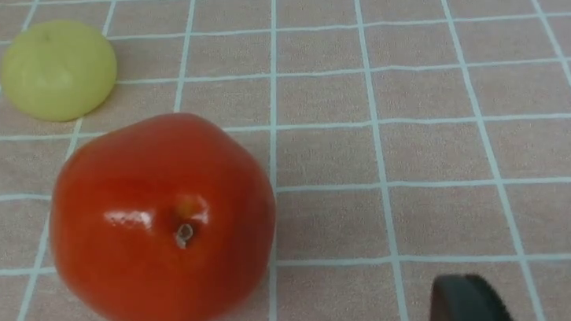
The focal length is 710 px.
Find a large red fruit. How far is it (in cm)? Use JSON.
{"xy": [161, 230], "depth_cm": 21.7}
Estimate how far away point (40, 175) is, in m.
0.332
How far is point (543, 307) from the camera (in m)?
0.266
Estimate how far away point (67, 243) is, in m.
0.230
